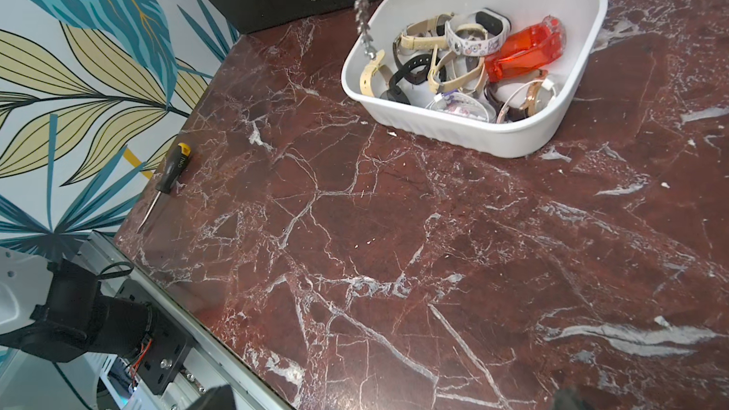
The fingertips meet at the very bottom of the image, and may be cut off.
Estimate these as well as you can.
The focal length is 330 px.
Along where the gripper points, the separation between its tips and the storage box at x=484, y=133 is 220 millimetres.
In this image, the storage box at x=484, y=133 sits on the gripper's right.
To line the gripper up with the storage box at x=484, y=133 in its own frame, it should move 82 millimetres to the right and 23 millimetres up.
